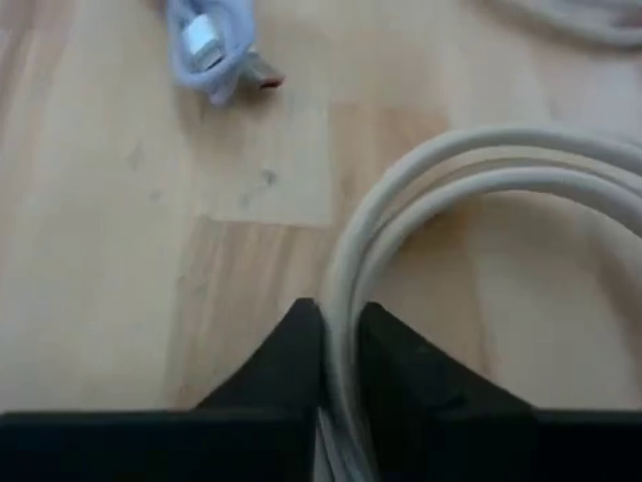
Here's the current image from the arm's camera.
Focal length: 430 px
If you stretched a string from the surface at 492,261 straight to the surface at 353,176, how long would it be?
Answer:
2.1 inches
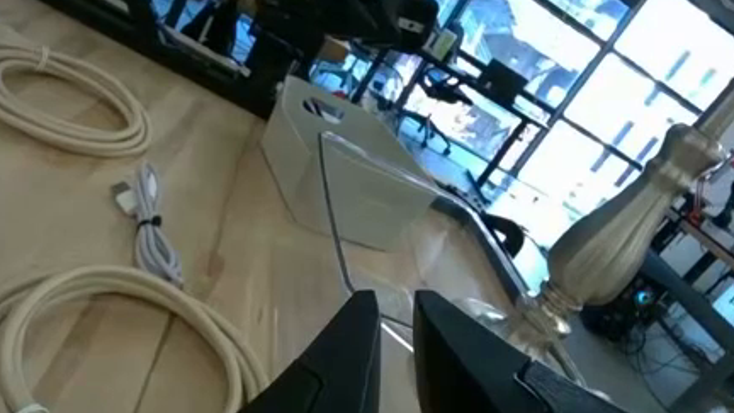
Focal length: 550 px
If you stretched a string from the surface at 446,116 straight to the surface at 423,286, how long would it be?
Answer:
162.8 inches
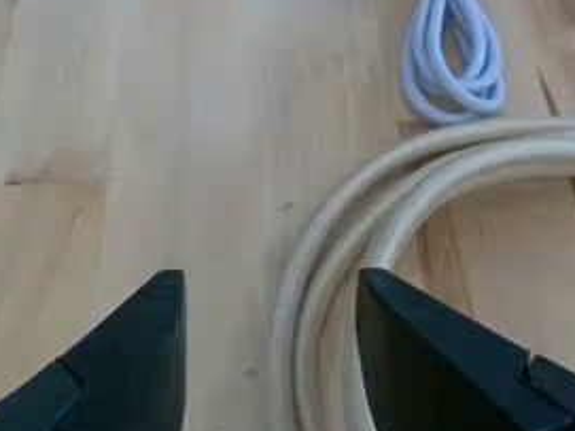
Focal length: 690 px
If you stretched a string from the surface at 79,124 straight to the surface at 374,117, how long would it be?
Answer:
3.6 inches
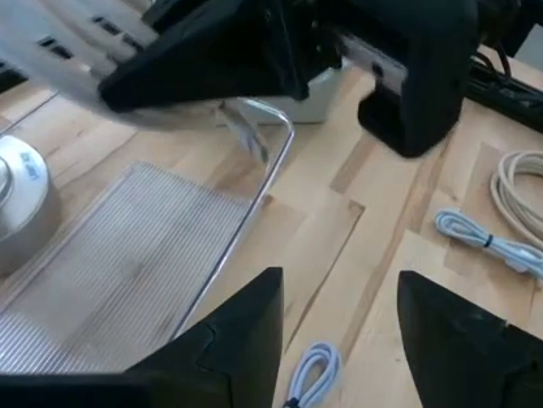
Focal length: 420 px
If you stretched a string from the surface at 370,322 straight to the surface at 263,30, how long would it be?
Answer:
10.2 inches
